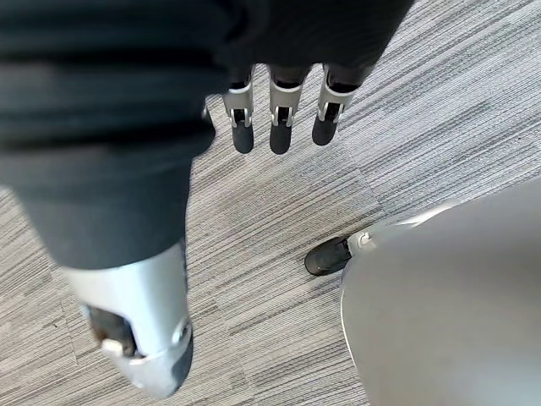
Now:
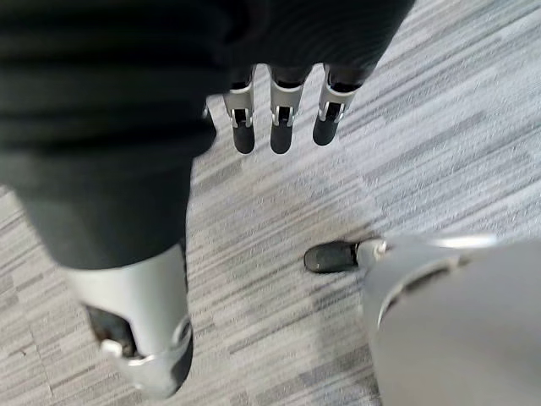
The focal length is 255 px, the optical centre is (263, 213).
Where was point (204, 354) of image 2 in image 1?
[207, 334]
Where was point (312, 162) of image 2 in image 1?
[311, 155]
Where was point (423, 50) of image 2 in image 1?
[425, 40]
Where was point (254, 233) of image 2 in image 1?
[254, 223]
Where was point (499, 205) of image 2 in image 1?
hidden
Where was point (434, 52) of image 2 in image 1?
[437, 42]
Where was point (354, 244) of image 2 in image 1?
[349, 234]
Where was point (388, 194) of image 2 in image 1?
[385, 187]
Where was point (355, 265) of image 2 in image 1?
[348, 255]
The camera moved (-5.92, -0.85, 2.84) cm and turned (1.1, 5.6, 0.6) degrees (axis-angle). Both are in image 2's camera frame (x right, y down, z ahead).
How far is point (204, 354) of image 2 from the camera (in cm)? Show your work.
Match in image 1: (207, 334)
Lens distortion: small
Corrected for the turn = (207, 334) rotated by (-1.1, -5.6, -0.6) degrees = (181, 344)
Parallax in x = 181 − 204 = -23 px
Pixels from centre = 181 − 263 = -82 px
Depth = (focal length × move right − pixels from centre × move ahead) / parallax = (255 × (-5.92) − (-82) × 2.84) / (-23) = (-1509.6 − (-232.88)) / (-23) = -1276.72 / (-23) = 55.5 cm
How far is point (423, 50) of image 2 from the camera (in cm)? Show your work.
Match in image 1: (425, 40)
Lens distortion: small
Corrected for the turn = (425, 40) rotated by (-1.1, -5.6, -0.6) degrees = (389, 55)
Parallax in x = 389 − 423 = -34 px
Pixels from centre = 389 − 263 = 126 px
Depth = (focal length × move right − pixels from centre × move ahead) / parallax = (255 × (-5.92) − 126 × 2.84) / (-34) = (-1509.6 − 357.84) / (-34) = -1867.44 / (-34) = 54.9 cm
